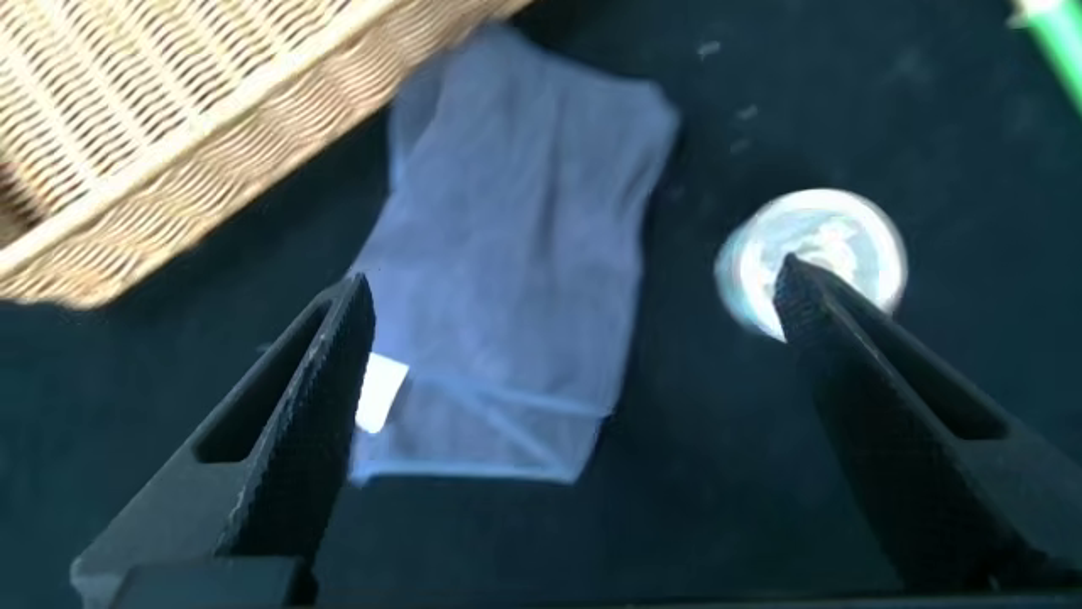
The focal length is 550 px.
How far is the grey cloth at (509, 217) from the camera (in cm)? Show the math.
Physical span ≈ 20.4 cm
Endpoints: (454, 475), (545, 53)
Span in the image = sqrt((545 - 454)^2 + (475 - 53)^2) = 432 px
Depth = focal length * physical span / span in the image = 550 * 20.4 / 432 = 26.0 cm
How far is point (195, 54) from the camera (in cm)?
27.1
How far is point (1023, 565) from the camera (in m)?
0.06
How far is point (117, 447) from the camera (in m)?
0.27
